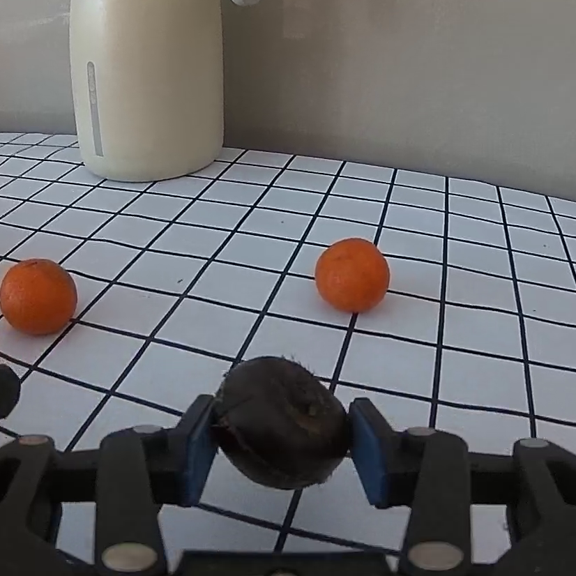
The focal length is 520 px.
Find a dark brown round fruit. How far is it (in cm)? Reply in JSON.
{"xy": [279, 424], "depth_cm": 12.6}
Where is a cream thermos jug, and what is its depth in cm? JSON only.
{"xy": [144, 21], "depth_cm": 34.8}
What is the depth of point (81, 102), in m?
0.391
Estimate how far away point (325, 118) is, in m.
0.484
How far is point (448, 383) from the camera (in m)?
0.235
